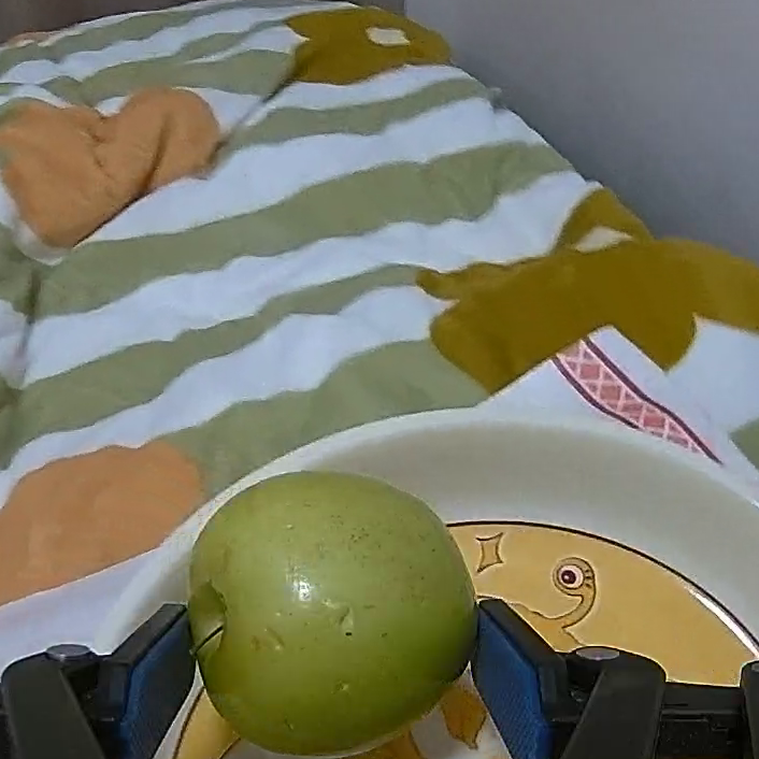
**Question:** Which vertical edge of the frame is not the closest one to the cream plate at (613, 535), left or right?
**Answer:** left

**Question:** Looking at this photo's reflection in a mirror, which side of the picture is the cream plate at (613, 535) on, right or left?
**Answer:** left

